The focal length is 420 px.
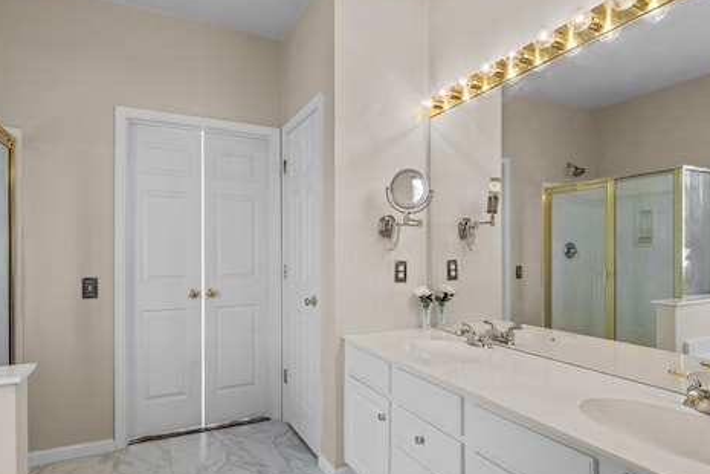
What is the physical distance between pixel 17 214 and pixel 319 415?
206cm

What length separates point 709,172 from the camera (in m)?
1.25

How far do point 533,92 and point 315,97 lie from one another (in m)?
1.22

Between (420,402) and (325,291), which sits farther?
(325,291)

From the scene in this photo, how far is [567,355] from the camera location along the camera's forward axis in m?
1.64

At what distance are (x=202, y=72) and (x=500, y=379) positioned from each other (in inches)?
106

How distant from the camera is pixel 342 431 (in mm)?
2237

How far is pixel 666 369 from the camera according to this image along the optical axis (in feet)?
4.32

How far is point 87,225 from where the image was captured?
8.51ft

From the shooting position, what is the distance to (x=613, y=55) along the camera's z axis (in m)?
1.58

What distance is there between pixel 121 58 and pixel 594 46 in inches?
105

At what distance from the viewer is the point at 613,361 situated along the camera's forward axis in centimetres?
147

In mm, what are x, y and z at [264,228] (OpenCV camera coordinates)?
(-668, -56, 3150)

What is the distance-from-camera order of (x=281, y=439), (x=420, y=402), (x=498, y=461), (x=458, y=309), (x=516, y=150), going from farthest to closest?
(x=281, y=439)
(x=458, y=309)
(x=516, y=150)
(x=420, y=402)
(x=498, y=461)

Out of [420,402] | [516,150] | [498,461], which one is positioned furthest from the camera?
[516,150]

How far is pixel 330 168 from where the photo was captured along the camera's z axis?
7.64 ft

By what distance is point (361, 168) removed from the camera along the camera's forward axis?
2.33 metres

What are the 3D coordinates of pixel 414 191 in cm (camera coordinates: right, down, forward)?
(34, -25, 239)

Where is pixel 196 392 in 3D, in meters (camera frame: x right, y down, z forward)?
(-1.10, 1.08, 2.88)

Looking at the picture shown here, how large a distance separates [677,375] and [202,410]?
2735mm

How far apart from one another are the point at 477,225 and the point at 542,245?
1.42 ft

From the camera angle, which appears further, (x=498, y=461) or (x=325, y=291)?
(x=325, y=291)
